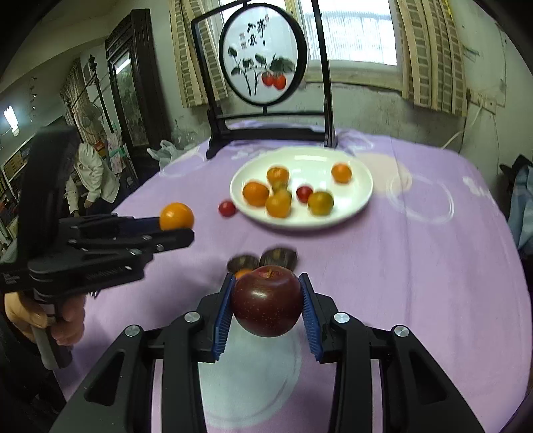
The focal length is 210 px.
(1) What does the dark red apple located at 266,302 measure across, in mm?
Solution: Around 35 mm, I'd say.
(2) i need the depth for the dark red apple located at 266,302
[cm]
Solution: 8.7 cm from the camera.
